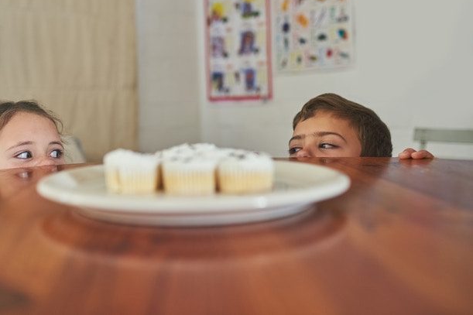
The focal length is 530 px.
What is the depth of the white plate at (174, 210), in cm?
43.1
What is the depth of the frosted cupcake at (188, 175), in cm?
48.6
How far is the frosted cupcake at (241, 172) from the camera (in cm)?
49.0
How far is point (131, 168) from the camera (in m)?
0.503
